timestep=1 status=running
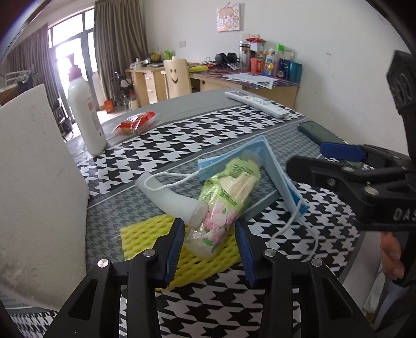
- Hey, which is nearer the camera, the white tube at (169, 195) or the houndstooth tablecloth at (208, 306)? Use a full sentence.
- In this photo, of the white tube at (169, 195) and the houndstooth tablecloth at (208, 306), the one closer to the camera is the houndstooth tablecloth.
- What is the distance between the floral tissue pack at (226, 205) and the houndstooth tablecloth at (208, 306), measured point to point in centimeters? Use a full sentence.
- Measured in 3D, the distance from the floral tissue pack at (226, 205) to the houndstooth tablecloth at (208, 306) is 8.5cm.
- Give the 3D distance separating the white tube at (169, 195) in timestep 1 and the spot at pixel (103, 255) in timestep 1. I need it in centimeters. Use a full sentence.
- From the white tube at (169, 195) in timestep 1 to the spot at pixel (103, 255) in timestep 1 it is 9.7cm.
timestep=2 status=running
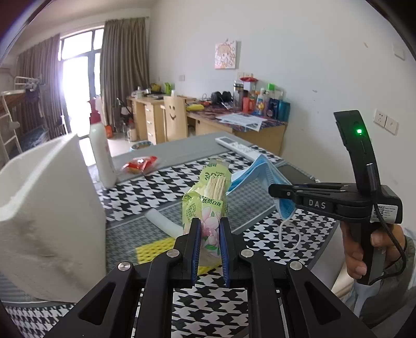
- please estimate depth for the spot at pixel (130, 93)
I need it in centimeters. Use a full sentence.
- From the viewpoint of this photo, the spot at pixel (130, 93) is 287.7cm away.
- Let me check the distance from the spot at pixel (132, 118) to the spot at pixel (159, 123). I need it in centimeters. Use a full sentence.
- The distance separating the spot at pixel (132, 118) and the spot at pixel (159, 123) is roughly 136.4cm.
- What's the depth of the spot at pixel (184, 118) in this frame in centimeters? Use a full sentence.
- Looking through the camera, the spot at pixel (184, 118) is about 102.0cm away.
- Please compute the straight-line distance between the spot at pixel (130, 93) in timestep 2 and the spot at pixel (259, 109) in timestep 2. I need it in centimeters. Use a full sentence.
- The straight-line distance between the spot at pixel (130, 93) in timestep 2 and the spot at pixel (259, 109) in timestep 2 is 317.7cm.
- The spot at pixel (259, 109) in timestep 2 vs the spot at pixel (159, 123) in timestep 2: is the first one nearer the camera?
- yes
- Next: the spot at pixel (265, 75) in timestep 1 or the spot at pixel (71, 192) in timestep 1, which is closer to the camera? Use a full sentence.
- Of the spot at pixel (265, 75) in timestep 1 and the spot at pixel (71, 192) in timestep 1, the lower depth value goes to the spot at pixel (71, 192) in timestep 1.
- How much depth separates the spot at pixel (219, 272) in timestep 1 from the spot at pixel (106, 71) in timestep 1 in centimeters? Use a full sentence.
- Along the optical axis, the spot at pixel (106, 71) in timestep 1 is offset behind the spot at pixel (219, 272) in timestep 1 by 207.5cm.
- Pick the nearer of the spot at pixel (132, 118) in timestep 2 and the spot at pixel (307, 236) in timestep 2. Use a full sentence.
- From the camera's viewpoint, the closer of the spot at pixel (132, 118) in timestep 2 and the spot at pixel (307, 236) in timestep 2 is the spot at pixel (307, 236) in timestep 2.
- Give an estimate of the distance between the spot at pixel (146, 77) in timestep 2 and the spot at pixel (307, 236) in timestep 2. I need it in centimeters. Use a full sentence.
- The direct distance between the spot at pixel (146, 77) in timestep 2 and the spot at pixel (307, 236) in timestep 2 works out to 395.0cm.
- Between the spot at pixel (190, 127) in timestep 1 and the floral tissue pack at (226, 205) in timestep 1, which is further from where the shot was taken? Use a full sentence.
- In terms of distance to the camera, between the floral tissue pack at (226, 205) in timestep 1 and the spot at pixel (190, 127) in timestep 1 the larger belongs to the spot at pixel (190, 127) in timestep 1.
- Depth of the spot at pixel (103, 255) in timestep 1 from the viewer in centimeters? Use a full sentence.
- The spot at pixel (103, 255) in timestep 1 has a depth from the camera of 12.3cm.
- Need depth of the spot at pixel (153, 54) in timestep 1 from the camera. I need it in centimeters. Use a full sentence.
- The camera is separated from the spot at pixel (153, 54) in timestep 1 by 202.2cm.
